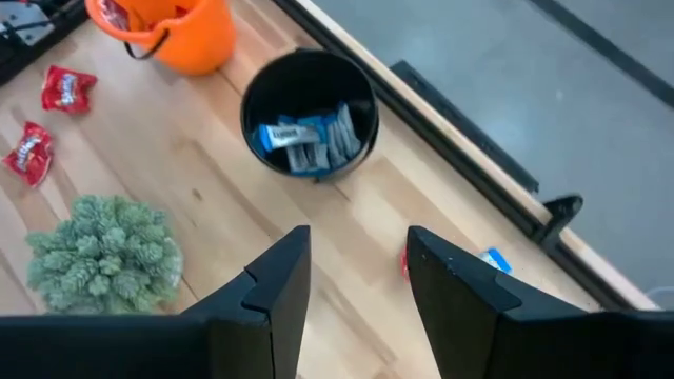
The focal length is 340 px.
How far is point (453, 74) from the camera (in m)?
1.377
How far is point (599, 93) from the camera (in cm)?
130.8
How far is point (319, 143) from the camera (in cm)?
44.8
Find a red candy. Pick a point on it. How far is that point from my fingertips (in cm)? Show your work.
Where the fingertips would meet: at (368, 245), depth ≈ 10.9 cm
Red candy: at (26, 161), depth ≈ 49.1 cm
Ahead = object depth - fingertip depth = 49.1 - 10.9 = 38.2 cm
Right of the fingertips ≈ -45.7 cm
Down from the fingertips ≈ -5.5 cm
Straight-line distance = sqrt(ahead^2 + right^2 + down^2) = sqrt(38.2^2 + (-45.7)^2 + (-5.5)^2) = 59.8 cm
